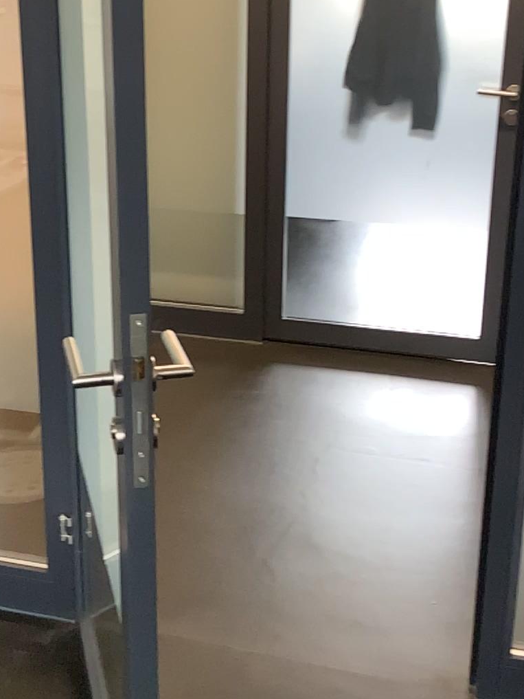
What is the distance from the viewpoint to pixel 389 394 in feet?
12.8

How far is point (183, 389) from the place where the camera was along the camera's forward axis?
3910 mm

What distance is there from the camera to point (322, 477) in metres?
3.33

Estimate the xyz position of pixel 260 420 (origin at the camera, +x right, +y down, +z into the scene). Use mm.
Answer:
(-5, 235, 3686)

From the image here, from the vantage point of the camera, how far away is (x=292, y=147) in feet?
13.3

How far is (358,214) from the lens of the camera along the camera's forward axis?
4.09 m

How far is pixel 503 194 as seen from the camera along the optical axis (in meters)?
2.05

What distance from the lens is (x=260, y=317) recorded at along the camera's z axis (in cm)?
431

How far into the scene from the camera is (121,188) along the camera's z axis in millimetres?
1393

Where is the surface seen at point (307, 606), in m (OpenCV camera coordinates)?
(0.11, 0.62, 2.73)

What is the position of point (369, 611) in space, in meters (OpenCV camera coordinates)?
(0.25, 0.62, 2.71)

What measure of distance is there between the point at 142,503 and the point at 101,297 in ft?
3.09

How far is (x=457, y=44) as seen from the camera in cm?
380
